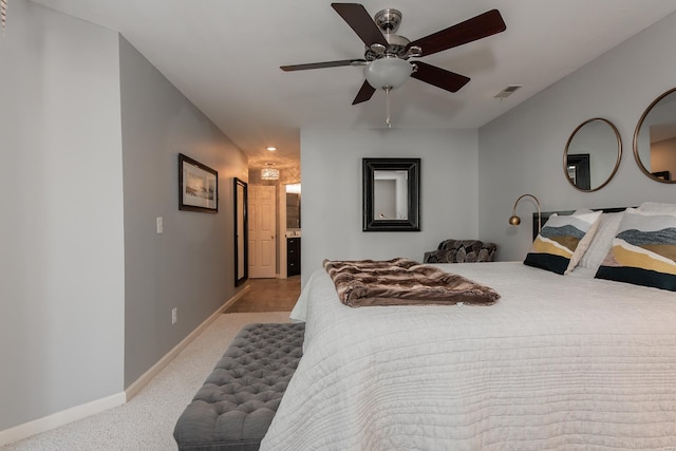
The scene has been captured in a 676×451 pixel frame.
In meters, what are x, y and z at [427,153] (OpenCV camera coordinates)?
(1.16, -0.94, 4.48)

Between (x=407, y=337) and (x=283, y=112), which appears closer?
(x=407, y=337)

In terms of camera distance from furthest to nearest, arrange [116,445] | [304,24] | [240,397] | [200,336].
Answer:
1. [200,336]
2. [304,24]
3. [116,445]
4. [240,397]

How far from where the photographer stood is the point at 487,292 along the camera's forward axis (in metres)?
1.36

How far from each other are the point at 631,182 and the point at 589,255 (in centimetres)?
65

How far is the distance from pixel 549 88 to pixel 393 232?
2.25 m

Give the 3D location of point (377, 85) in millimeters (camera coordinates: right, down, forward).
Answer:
(231, -818, 2004)

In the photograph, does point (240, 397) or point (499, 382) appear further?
point (240, 397)

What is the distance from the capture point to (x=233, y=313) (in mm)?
4508

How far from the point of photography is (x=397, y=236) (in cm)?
448

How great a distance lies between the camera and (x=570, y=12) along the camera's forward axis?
2023 mm

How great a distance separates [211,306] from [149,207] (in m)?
1.91

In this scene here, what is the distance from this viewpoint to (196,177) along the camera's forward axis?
3.49 metres

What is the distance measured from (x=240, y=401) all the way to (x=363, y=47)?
2.28 metres

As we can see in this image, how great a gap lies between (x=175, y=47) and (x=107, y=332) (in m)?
1.94

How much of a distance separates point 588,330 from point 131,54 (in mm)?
2946

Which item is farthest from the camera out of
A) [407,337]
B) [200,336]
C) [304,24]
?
[200,336]

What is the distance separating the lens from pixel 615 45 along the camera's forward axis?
2396 millimetres

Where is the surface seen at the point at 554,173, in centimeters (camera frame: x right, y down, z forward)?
(192, -46, 305)

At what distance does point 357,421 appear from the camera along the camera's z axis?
957 millimetres

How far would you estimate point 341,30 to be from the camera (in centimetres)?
218

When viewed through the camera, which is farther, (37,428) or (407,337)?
(37,428)

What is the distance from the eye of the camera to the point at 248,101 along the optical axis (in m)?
3.42
